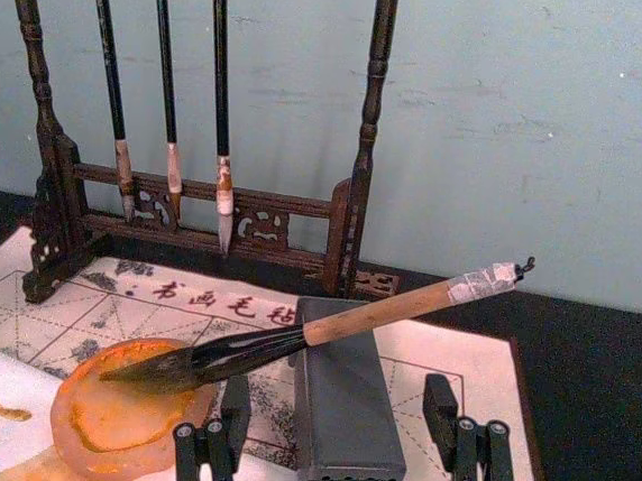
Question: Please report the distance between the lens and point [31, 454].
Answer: Point [31, 454] sits about 24.6 centimeters away.

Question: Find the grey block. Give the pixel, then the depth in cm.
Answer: [342, 406], 21.8 centimeters

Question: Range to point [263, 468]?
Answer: 24.9 centimeters, roughly.

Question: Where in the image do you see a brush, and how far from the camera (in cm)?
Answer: [299, 341], 24.5 centimeters

